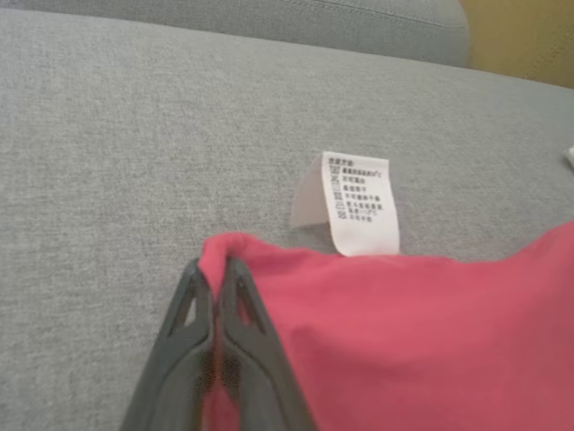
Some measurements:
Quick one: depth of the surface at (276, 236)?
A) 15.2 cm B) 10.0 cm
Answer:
A) 15.2 cm
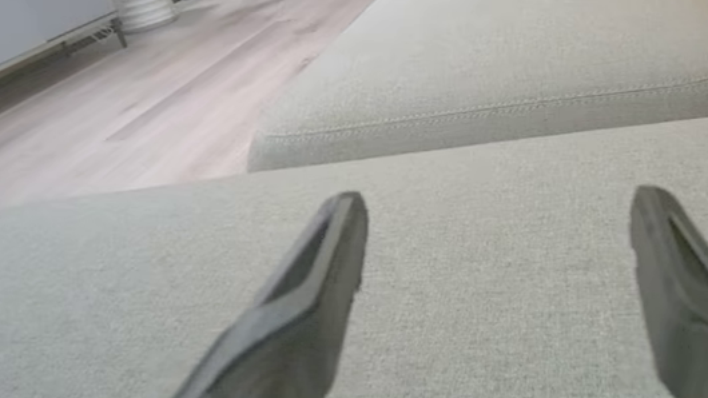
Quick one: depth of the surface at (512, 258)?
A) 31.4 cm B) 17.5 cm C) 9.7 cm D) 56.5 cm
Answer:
A) 31.4 cm
